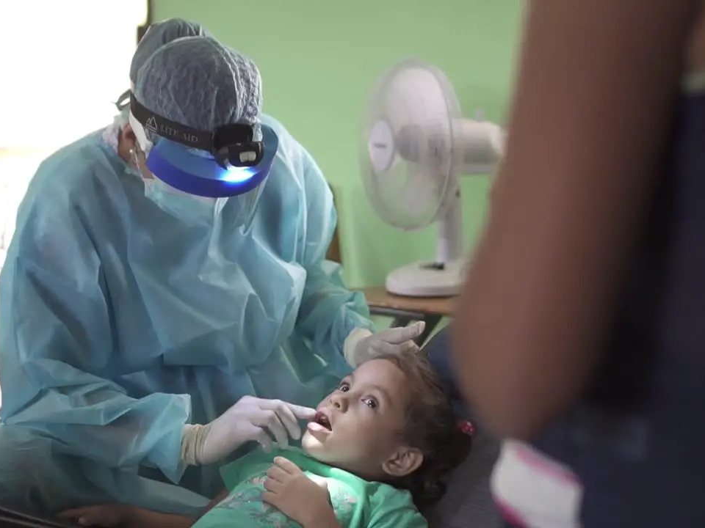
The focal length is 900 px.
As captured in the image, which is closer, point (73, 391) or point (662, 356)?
point (662, 356)

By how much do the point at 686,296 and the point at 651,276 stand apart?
3 centimetres

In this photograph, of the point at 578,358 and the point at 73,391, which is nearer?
the point at 578,358

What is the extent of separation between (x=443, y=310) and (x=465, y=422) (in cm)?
32

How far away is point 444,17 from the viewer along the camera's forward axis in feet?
6.98

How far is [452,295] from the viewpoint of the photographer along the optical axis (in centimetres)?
192

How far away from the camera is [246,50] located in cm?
274

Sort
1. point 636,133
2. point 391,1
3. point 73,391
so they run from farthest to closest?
point 391,1
point 73,391
point 636,133

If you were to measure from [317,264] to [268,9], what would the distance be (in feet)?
3.42

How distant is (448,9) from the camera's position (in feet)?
6.95

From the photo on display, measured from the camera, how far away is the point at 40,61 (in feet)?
13.6

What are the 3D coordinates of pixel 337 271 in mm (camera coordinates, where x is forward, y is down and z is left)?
(1962, 17, 33)

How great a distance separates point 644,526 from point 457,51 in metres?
1.75

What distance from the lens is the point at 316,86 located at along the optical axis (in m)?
2.51

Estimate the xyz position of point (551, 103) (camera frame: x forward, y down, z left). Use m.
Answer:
(0.46, -0.08, -0.10)

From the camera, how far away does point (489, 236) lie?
0.49 meters

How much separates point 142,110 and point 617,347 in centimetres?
117

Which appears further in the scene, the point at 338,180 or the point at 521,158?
the point at 338,180

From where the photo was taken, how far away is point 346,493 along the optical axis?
1.41 metres

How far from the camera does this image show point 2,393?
1.54 m

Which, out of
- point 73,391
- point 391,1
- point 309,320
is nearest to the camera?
point 73,391

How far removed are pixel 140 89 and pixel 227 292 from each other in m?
0.39

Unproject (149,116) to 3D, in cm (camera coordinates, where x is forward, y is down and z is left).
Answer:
(151, -25, 34)
